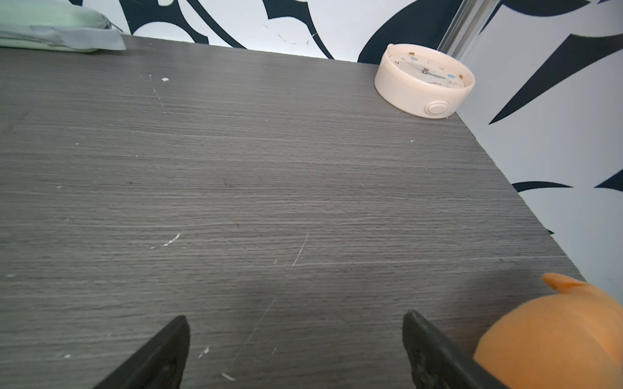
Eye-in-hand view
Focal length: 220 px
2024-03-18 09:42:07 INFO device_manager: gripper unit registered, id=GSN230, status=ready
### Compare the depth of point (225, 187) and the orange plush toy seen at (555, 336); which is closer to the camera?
orange plush toy seen at (555, 336)

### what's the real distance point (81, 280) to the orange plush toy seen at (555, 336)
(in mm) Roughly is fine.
252

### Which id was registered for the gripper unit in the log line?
GSN230

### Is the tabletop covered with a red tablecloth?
No, it's bare

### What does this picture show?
A scuffed dark wood-grain tabletop seen past two dark gripper fingers, with a round pale pink object at the back, a rounded orange object at the lower right, a pale green item at the upper left, and black-and-white patterned surfaces behind.

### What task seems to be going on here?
An open gripper is held over a table, perhaps about to pick something up, though the exact task isn't clear.

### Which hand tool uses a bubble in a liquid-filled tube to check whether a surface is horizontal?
A spirit level

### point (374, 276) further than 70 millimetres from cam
yep

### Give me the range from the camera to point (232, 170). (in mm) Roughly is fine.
196

